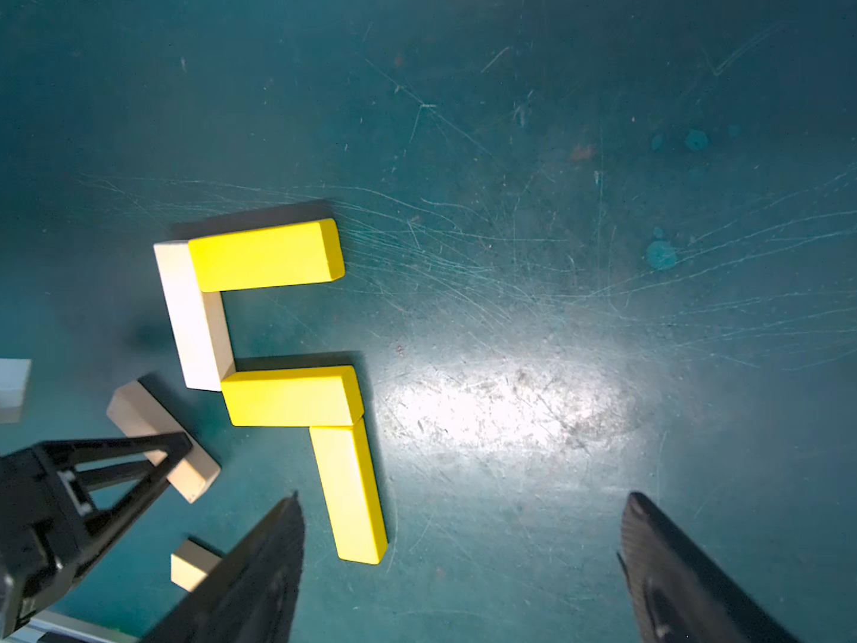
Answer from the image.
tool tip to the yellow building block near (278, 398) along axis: 0.13 meters
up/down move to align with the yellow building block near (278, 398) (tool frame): down by 0.06 meters
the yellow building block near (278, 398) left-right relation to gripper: left
